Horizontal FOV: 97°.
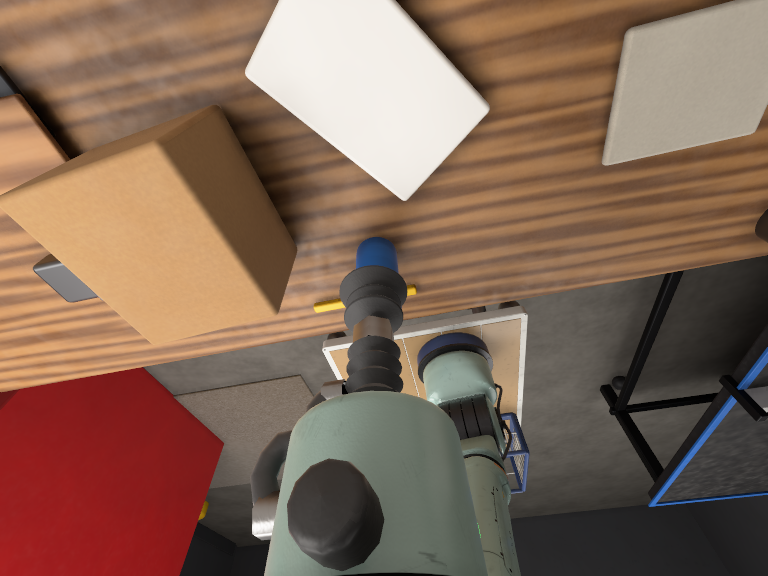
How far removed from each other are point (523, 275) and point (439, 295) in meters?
0.174

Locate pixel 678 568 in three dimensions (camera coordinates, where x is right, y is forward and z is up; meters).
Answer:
(3.319, 3.828, -3.161)

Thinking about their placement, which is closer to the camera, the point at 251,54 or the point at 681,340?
the point at 251,54

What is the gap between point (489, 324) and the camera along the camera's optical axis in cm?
75.1

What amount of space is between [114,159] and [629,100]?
2.136ft

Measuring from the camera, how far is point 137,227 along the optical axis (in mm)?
401

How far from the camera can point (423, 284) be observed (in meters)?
0.700

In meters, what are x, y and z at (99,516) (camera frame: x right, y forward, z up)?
(-1.560, 1.863, -1.253)

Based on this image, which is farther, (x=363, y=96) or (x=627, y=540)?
(x=627, y=540)

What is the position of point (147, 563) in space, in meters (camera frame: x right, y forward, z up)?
(-1.450, 2.082, -1.689)

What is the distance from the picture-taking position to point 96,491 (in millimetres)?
1872

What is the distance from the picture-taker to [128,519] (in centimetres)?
201.8

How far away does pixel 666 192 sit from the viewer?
0.585 metres

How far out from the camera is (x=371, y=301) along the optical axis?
10.8 cm

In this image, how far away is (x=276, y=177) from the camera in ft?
1.804

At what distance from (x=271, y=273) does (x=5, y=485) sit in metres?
2.019

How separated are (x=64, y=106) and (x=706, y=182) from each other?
39.48 inches

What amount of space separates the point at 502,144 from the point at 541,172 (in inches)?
3.42

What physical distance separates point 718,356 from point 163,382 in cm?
396.8

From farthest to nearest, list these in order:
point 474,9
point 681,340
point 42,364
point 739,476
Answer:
point 681,340 > point 739,476 > point 42,364 > point 474,9

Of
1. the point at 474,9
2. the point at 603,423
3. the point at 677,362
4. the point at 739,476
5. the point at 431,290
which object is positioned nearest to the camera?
the point at 474,9

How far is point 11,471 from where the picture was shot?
153.4 centimetres
